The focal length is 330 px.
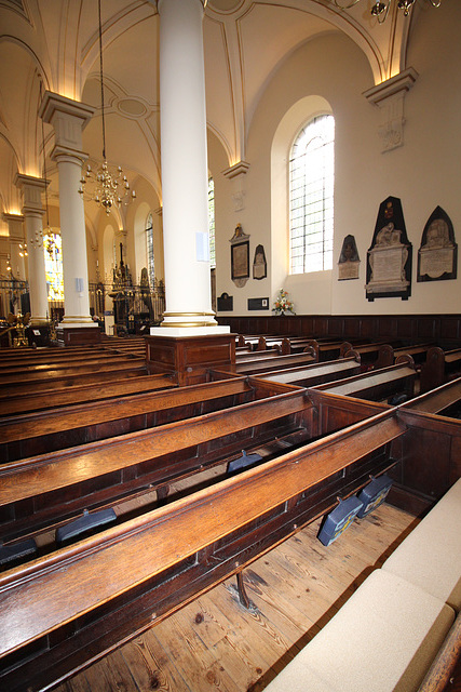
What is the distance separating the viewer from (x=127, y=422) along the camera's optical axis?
2391mm

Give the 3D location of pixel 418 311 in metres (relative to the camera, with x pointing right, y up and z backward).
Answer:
(3.81, 0.69, -6.72)

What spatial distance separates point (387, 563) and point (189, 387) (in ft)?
5.81

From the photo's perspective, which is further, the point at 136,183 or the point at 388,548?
the point at 136,183

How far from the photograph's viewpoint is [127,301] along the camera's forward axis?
13.9m

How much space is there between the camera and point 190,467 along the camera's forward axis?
7.09 ft

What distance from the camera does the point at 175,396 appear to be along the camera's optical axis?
2.57 m

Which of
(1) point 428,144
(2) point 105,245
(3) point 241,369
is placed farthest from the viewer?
(2) point 105,245

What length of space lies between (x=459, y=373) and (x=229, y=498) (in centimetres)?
401

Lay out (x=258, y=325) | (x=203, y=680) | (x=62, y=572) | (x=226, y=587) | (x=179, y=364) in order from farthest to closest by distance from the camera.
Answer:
(x=258, y=325), (x=179, y=364), (x=226, y=587), (x=203, y=680), (x=62, y=572)

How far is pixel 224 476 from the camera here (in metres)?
2.51

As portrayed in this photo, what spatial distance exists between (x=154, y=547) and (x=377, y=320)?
7.39 metres

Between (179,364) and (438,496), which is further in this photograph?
(179,364)

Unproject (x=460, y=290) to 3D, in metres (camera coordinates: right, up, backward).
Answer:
(4.25, 1.03, -6.12)

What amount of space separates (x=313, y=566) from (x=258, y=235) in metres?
9.60

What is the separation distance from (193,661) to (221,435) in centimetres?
96

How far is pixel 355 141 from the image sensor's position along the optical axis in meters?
7.63

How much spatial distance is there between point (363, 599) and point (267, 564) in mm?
885

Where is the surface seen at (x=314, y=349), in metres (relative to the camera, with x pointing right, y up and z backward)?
(1.18, -0.05, -4.62)

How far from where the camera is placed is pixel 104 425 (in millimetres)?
2283

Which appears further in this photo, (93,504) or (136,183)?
(136,183)

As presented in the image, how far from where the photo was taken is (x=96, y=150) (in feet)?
43.7

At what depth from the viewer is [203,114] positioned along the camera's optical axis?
134 inches
